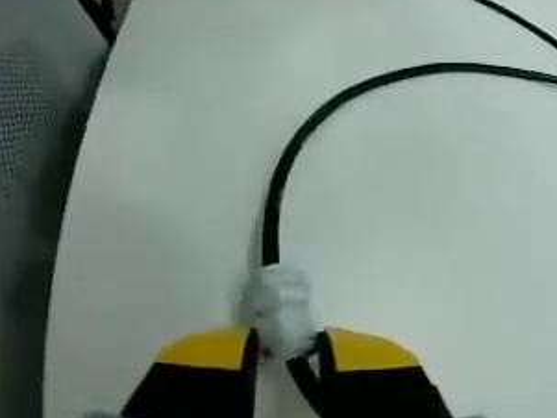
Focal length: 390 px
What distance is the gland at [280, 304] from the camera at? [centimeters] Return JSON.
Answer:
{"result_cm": 12.9}
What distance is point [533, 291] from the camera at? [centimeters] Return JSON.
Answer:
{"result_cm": 14.5}
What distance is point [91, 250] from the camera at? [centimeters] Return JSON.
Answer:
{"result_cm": 15.9}
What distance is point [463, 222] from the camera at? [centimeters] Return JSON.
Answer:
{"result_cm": 16.7}
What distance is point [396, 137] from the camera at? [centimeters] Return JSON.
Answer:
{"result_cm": 20.0}
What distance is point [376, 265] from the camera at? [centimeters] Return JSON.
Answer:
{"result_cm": 15.7}
